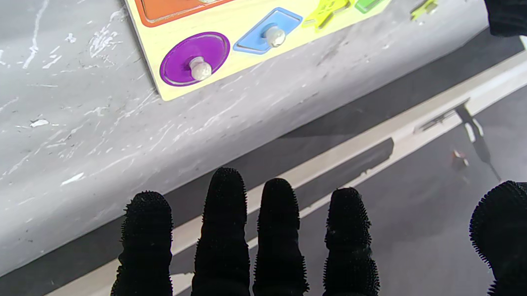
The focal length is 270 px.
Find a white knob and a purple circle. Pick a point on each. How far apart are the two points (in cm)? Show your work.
White knob: at (201, 68), depth ≈ 17.1 cm
Purple circle: at (208, 45), depth ≈ 16.8 cm
Difference in the image plane ≈ 1.4 cm
Depth difference = 17.1 − 16.8 = 0.3 cm
Distance = √(difference in the image plane² + depth difference²) = √(1.4² + 0.3²) = 1.4 cm
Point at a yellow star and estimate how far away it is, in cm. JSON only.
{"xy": [316, 17], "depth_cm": 20.9}
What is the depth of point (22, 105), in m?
0.136
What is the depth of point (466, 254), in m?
0.678
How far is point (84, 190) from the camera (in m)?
0.276
